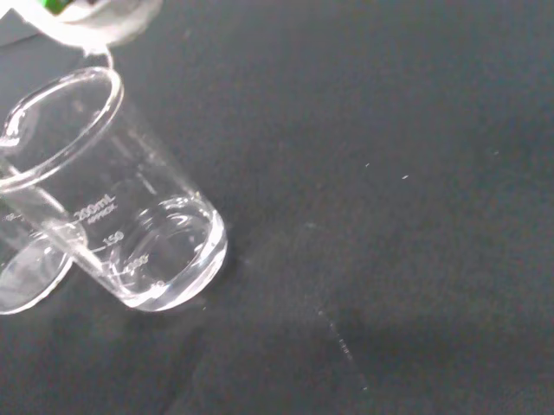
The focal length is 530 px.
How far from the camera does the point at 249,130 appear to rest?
319 millimetres

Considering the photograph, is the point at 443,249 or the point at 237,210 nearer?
the point at 443,249

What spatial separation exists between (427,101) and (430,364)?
0.145 meters

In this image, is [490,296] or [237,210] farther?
[237,210]

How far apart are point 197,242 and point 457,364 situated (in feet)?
0.391

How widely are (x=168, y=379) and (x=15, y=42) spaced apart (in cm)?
51.5

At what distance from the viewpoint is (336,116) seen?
29.7cm

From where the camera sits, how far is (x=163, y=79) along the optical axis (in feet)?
1.327

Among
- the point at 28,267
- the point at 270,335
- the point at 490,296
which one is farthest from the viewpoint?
the point at 28,267

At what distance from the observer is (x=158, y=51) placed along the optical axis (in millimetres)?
439

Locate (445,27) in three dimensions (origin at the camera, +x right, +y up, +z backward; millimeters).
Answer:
(97, 107, -313)

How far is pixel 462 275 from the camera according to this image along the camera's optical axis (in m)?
0.204

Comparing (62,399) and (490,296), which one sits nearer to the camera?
(490,296)

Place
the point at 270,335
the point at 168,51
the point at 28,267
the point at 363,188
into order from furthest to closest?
the point at 168,51 > the point at 28,267 > the point at 363,188 > the point at 270,335

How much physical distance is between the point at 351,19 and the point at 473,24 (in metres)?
0.086

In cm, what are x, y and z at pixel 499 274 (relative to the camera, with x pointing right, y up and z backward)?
(8.2, -2.5, -19.9)

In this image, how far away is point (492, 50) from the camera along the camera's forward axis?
0.284 metres

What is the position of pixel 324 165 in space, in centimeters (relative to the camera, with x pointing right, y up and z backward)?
(2.3, 2.2, -27.4)

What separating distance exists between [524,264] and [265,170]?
141 millimetres

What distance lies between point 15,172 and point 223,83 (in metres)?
0.175

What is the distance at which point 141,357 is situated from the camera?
0.237 meters

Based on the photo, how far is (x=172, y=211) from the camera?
0.737 ft

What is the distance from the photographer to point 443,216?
0.225 m
